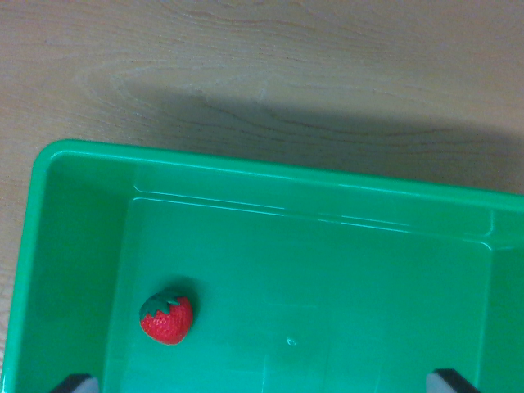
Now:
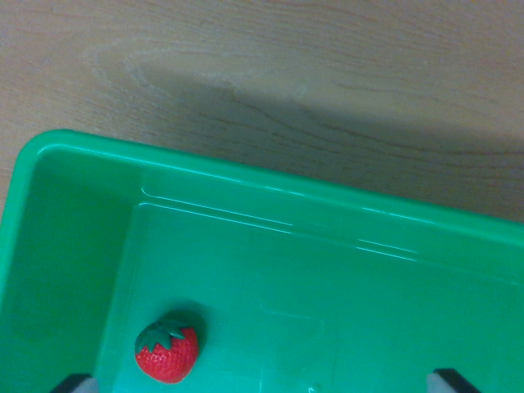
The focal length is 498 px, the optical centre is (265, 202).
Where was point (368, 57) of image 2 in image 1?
[314, 61]
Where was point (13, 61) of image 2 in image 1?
[16, 88]
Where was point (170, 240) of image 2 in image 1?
[162, 227]
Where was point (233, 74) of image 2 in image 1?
[203, 84]
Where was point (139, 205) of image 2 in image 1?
[133, 199]
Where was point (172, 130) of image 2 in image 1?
[156, 135]
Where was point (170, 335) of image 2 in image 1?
[168, 303]
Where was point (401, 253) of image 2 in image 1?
[354, 221]
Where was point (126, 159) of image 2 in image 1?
[119, 159]
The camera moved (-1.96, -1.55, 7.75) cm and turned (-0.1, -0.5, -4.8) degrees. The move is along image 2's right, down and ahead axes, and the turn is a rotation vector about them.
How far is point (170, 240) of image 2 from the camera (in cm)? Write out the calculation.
Match in image 1: (162, 227)
Lens distortion: small
With the camera's turn undone = (162, 227) rotated by (0.1, 0.5, 4.8) degrees = (165, 218)
Parallax in y = 218 - 240 = -22 px
Pixels from centre = 218 - 202 = 16 px
Depth = (focal length * move down - pixels from centre * move ahead) / parallax = (498 * (-1.55) - 16 * 7.75) / (-22) = (-771.9 - 124) / (-22) = -895.9 / (-22) = 40.7 cm
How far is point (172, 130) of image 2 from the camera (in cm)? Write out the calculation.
Match in image 1: (156, 135)
Lens distortion: small
With the camera's turn undone = (156, 135) rotated by (0.1, 0.5, 4.8) degrees = (167, 126)
Parallax in x = 167 - 172 = -5 px, too small to triangulate
Estimated depth ≈ 40.9 cm
